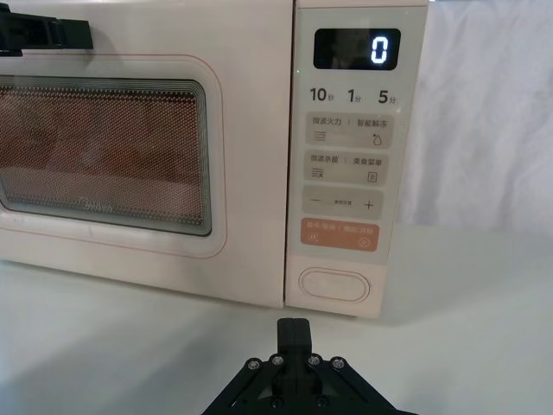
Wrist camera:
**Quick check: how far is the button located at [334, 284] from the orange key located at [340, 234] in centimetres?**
approx. 5 centimeters

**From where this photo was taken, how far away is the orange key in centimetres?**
approx. 26 centimeters

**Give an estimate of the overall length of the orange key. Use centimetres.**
approx. 6 centimeters

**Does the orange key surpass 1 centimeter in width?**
yes

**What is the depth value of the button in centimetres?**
approx. 28 centimeters

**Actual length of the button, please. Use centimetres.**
approx. 6 centimeters

